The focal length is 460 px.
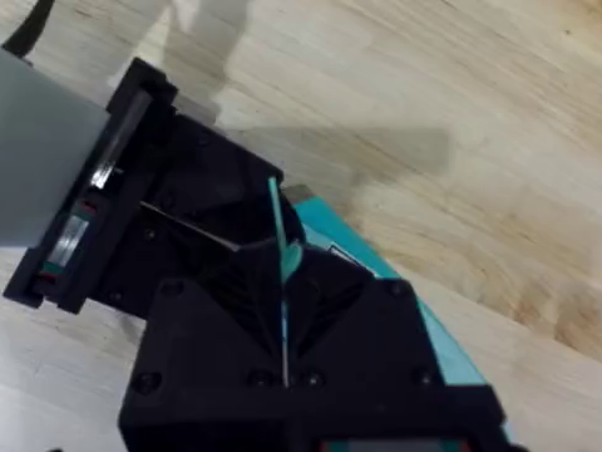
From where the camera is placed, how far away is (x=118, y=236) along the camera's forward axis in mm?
172

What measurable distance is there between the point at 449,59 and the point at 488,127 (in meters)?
0.053

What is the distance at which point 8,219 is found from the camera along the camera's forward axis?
0.139 m

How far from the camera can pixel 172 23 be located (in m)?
0.284

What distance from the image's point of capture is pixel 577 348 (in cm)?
34.2

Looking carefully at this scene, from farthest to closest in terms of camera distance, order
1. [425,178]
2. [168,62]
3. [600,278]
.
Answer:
[600,278], [425,178], [168,62]

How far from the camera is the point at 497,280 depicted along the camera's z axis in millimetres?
329

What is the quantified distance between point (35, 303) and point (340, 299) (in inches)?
4.59

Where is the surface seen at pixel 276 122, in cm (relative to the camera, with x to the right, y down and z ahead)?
(-1.6, -6.8, 29.9)

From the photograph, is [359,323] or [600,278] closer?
[359,323]

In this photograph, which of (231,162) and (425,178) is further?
(425,178)

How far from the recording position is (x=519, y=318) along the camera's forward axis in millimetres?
334

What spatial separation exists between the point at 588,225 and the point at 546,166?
0.054m

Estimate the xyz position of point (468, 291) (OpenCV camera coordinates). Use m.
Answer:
(0.117, 0.046, 0.327)

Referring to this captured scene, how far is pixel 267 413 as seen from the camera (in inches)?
4.43

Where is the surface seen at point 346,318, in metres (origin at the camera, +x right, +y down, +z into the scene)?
(0.015, 0.030, 0.151)

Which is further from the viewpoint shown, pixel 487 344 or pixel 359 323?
pixel 487 344

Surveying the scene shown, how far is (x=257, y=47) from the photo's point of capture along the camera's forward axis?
11.51 inches

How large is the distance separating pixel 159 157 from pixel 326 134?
0.153 m

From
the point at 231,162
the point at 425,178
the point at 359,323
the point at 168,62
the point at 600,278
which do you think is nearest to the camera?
the point at 359,323

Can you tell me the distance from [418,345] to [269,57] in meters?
0.218

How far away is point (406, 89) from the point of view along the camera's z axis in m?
0.307

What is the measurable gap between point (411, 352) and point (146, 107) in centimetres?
12.9
